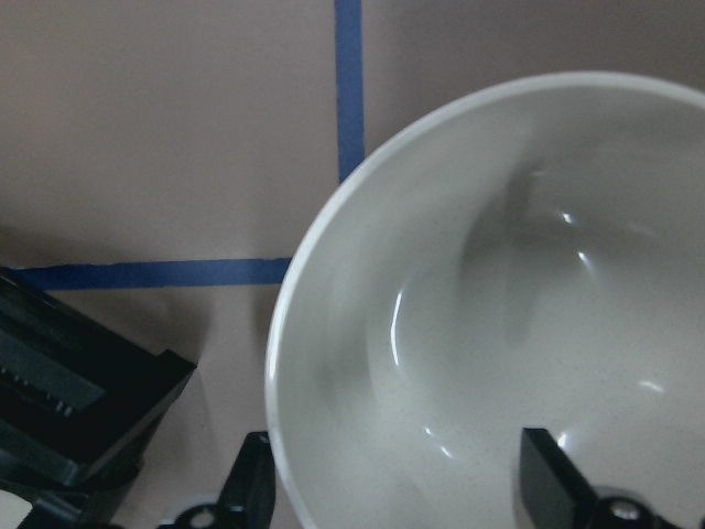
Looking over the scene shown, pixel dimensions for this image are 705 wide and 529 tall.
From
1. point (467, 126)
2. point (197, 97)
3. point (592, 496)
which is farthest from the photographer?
point (197, 97)

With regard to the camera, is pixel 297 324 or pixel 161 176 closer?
pixel 297 324

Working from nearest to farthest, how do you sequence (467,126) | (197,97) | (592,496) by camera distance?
(592,496), (467,126), (197,97)

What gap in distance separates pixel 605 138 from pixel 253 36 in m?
0.129

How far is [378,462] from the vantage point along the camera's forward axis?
7.48 inches

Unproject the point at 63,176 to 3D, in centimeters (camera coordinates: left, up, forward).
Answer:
(11.7, 3.4, 20.1)

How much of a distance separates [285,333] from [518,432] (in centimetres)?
10.5

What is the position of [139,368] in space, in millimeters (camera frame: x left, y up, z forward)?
(86, -41, 199)

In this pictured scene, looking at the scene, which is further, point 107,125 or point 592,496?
point 107,125

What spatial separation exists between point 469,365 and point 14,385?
168 millimetres

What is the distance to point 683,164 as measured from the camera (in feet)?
0.552

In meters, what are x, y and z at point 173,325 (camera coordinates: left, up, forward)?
(0.077, -0.026, 0.210)

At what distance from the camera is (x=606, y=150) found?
6.76 inches

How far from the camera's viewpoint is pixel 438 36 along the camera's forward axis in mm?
190

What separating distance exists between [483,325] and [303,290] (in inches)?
2.93

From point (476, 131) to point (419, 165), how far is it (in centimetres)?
2.1

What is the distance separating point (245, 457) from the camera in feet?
0.425

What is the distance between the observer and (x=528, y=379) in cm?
19.9

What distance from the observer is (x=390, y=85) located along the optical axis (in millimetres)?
193

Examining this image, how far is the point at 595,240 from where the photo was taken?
189 mm

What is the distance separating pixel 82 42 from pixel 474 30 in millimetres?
146

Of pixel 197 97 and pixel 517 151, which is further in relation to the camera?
pixel 197 97

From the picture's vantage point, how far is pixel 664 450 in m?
0.197
